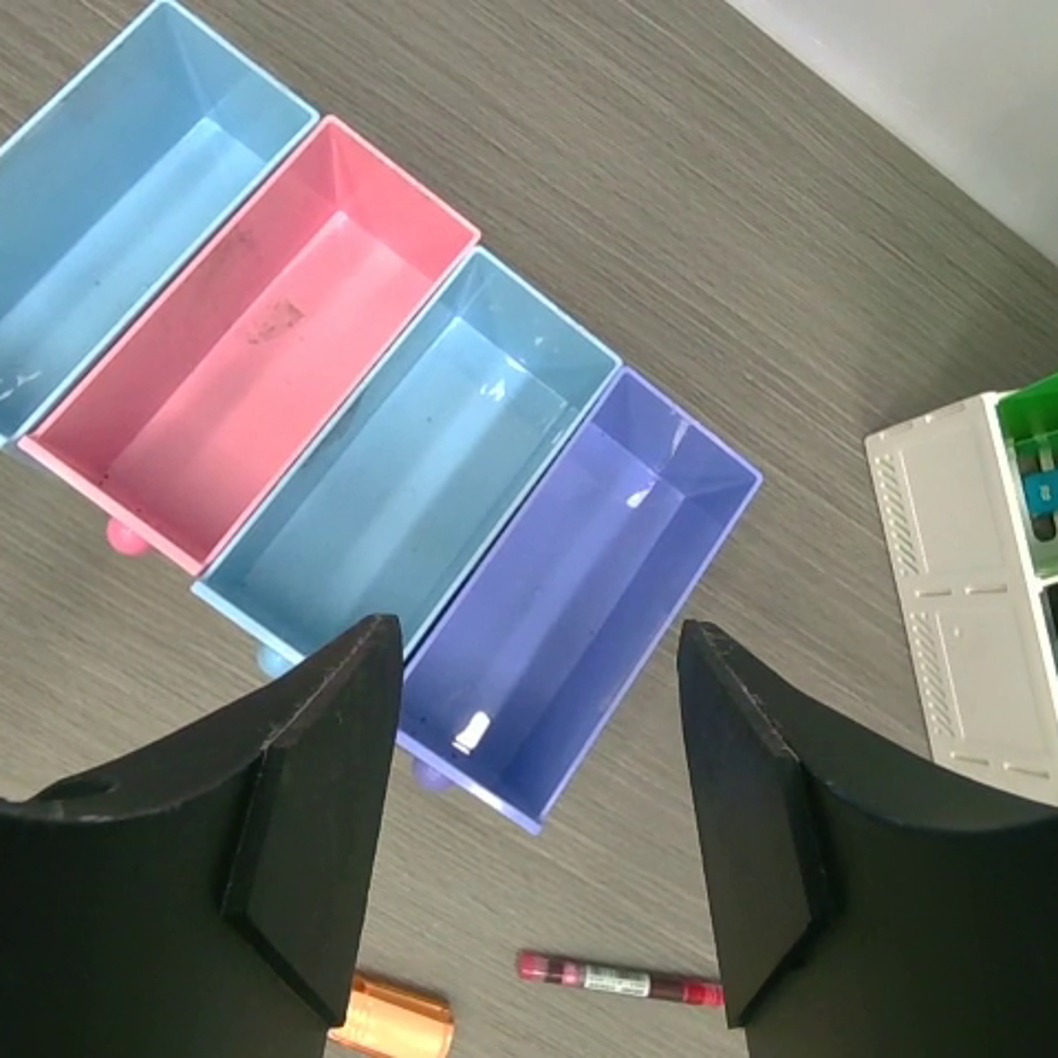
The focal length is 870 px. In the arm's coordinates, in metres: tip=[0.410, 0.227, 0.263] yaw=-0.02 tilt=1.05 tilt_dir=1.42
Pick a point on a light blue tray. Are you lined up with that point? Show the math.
Light blue tray: pixel (23, 276)
Going straight down, the gripper lands at: (426, 651)
Error right in the picture ≈ -0.170 m
Error up in the picture ≈ 0.151 m
Picture right, in the arm's axes = (cos(yaw), sin(yaw)) = (cos(-0.02), sin(-0.02)) = (1.000, -0.020)
Picture up, in the arm's axes = (-sin(yaw), cos(yaw)) = (0.020, 1.000)
Move = error right · picture right + error up · picture up = -0.170 · (1.000, -0.020) + 0.151 · (0.020, 1.000) = (-0.167, 0.154) m
New position = tip + move = (0.410, 0.227) + (-0.167, 0.154) = (0.243, 0.381) m
Length of the move = √((-0.167)² + 0.154²) = 0.227 m
Lined up (within 0.02 m)? 0.227 ≥ 0.02, so no
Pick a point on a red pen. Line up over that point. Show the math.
Red pen: pixel (536, 968)
Going straight down, the gripper lands at: (426, 651)
Error right in the picture ≈ 0.052 m
Error up in the picture ≈ -0.137 m
Picture right, in the arm's axes = (cos(yaw), sin(yaw)) = (cos(-0.02), sin(-0.02)) = (1.000, -0.020)
Picture up, in the arm's axes = (-sin(yaw), cos(yaw)) = (0.020, 1.000)
Move = error right · picture right + error up · picture up = 0.052 · (1.000, -0.020) + (-0.137) · (0.020, 1.000) = (0.049, -0.138) m
New position = tip + move = (0.410, 0.227) + (0.049, -0.138) = (0.459, 0.089) m
Length of the move = √(0.049² + (-0.138)²) = 0.146 m
Lined up already (within 0.02 m)? 0.146 ≥ 0.02, so no
